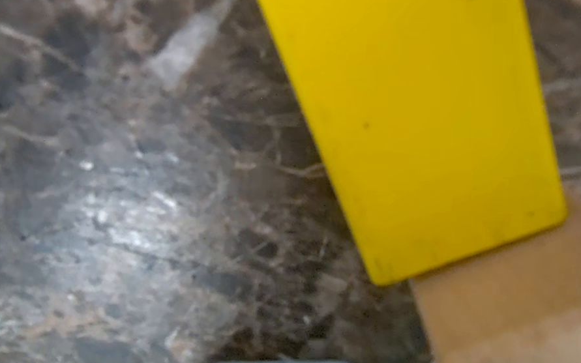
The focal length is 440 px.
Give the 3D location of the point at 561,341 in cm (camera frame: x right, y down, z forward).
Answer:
(3.3, 1.8, 5.4)

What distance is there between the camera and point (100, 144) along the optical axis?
0.256 ft

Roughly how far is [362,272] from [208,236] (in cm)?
3.1

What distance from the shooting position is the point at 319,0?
0.054 metres

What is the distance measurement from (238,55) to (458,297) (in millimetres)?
48

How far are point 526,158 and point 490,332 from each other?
0.023m

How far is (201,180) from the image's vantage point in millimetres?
80

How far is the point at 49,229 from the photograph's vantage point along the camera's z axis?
8.5 centimetres

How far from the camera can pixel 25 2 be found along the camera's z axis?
0.070 meters

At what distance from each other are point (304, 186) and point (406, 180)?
0.87 inches

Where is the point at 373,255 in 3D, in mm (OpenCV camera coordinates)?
(13, 11, 68)

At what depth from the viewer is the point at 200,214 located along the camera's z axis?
0.083m

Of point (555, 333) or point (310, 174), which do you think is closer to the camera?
point (555, 333)

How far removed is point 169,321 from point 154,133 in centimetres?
3.9

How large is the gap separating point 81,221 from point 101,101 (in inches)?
0.93

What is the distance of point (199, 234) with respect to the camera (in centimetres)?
8.5

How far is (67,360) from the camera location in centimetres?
9.8

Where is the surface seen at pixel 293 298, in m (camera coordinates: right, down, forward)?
(0.001, 0.022, 0.089)

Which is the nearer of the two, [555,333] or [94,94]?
[555,333]

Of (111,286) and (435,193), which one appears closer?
(435,193)

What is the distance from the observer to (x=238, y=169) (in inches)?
3.12
